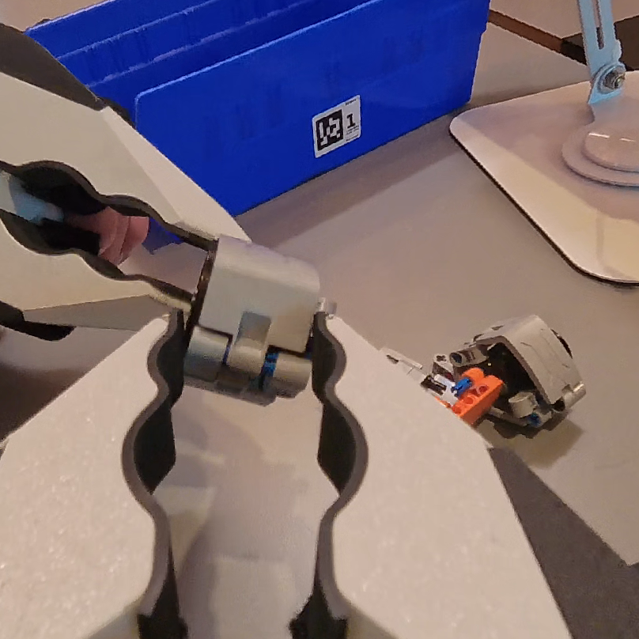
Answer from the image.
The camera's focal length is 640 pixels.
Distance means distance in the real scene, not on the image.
distance the point at (281,10) to the point at (367,434)	587 mm
greater camera distance (the point at (501,39), the blue bin located at (267,65))	the point at (501,39)
lens-to-point at (290,491) distance	268 mm
range the blue bin located at (267,65) to the point at (290,491)	256 mm
depth to the point at (13,600)	64 mm
farther one between the point at (352,227) and the point at (126,416)	the point at (352,227)
the point at (281,10) z-depth	604 mm
